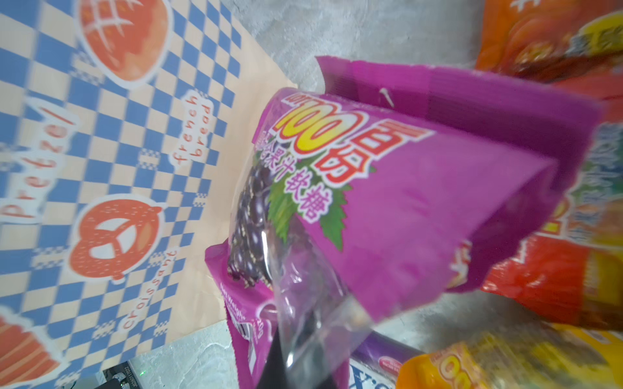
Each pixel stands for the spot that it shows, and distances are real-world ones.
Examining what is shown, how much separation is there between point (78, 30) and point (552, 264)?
0.279m

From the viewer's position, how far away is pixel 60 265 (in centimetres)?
11.7

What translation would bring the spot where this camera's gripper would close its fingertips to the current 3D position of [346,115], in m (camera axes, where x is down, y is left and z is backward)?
(-0.082, -0.020, 0.002)

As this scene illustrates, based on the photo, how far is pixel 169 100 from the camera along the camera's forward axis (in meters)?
0.145

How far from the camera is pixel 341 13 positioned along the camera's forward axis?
0.252 metres

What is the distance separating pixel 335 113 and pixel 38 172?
0.141 meters

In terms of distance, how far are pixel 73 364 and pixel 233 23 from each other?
259 millimetres

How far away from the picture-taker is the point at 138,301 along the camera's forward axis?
0.168 meters

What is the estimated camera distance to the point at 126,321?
0.545 ft

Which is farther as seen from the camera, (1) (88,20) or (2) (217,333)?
(2) (217,333)

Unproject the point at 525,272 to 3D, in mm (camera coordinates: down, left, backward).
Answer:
(45, -140, -134)

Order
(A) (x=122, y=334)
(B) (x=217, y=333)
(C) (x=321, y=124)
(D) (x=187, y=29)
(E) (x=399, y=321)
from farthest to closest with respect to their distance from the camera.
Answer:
(B) (x=217, y=333), (E) (x=399, y=321), (A) (x=122, y=334), (D) (x=187, y=29), (C) (x=321, y=124)

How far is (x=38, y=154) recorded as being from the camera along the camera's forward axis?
0.101 meters

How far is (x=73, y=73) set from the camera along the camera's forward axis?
0.347 ft

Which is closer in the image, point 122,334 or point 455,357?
point 455,357

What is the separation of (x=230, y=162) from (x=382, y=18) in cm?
21.1

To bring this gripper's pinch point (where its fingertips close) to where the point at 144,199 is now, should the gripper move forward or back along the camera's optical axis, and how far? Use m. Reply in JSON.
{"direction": "forward", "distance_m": 0.050}

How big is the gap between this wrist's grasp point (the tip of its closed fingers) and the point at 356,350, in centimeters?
14.7

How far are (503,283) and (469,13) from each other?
0.208 m

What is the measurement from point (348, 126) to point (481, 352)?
0.480ft

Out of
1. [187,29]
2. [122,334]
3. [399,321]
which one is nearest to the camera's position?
[187,29]

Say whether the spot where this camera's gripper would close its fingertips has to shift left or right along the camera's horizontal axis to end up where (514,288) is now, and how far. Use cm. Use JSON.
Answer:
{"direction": "right", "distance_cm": 13.8}

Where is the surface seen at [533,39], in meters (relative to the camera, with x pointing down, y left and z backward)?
(-0.096, -0.157, -0.146)

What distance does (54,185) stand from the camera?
0.108 meters

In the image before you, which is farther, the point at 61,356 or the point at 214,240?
the point at 214,240

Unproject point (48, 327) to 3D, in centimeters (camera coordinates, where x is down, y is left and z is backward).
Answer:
(7.1, 14.3, -12.4)

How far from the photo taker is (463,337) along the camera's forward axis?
0.580ft
